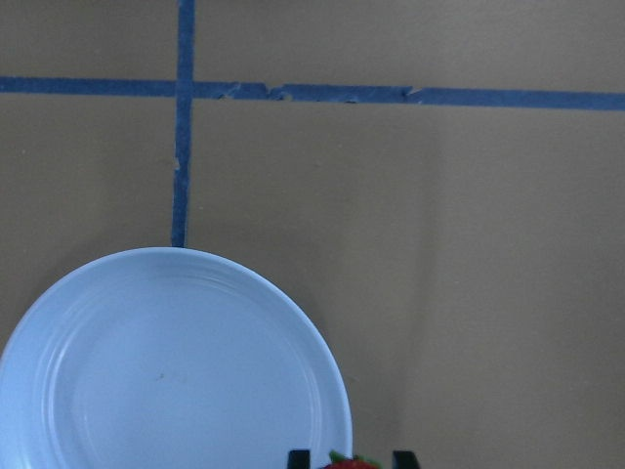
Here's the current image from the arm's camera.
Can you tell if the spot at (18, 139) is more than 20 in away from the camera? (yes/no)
no
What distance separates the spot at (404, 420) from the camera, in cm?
28.1 cm
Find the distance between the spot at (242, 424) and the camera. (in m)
0.292 m
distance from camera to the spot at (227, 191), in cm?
28.5 cm
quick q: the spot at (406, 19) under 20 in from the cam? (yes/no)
yes
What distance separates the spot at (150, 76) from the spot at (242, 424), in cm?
23.0 cm
